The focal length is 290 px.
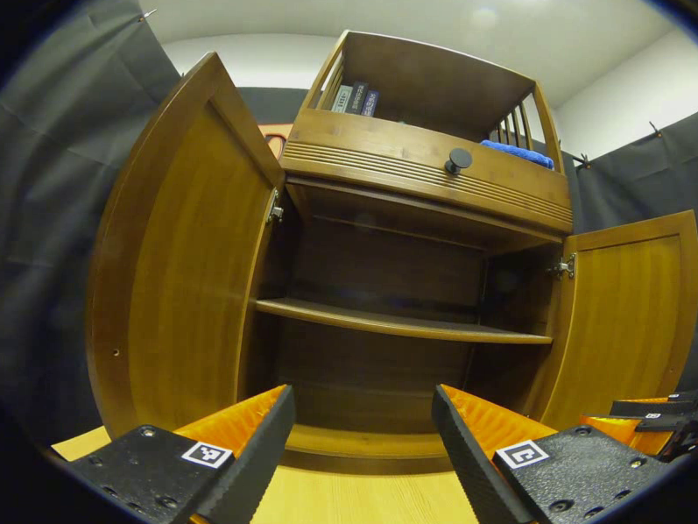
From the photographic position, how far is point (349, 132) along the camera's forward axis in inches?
17.21

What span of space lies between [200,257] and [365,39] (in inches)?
31.39

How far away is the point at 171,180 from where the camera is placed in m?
0.170

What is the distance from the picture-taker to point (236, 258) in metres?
0.325

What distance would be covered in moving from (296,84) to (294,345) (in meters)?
1.300

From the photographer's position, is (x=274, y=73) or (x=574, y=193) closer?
(x=574, y=193)

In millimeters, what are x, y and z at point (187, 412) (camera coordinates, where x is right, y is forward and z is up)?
(-164, 210, -172)

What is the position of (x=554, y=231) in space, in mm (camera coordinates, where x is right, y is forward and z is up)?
(390, 428, 62)

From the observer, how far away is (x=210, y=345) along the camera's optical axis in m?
0.272

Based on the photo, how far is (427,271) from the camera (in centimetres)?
80.1

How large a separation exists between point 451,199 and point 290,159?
10.76 inches

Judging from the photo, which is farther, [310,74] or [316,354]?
[310,74]

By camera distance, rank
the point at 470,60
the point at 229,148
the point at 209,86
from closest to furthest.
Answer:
the point at 209,86
the point at 229,148
the point at 470,60

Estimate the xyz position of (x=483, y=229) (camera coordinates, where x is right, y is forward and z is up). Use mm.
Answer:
(260, 494, 71)

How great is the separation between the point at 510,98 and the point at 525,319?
0.750 m

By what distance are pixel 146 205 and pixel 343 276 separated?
0.651 meters

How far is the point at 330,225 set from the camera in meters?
0.784

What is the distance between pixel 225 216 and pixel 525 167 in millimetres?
525

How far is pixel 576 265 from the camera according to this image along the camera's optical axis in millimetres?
388

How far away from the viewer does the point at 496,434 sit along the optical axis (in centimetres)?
7.8

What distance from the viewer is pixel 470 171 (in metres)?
0.432

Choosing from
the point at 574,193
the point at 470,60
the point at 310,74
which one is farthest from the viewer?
the point at 310,74
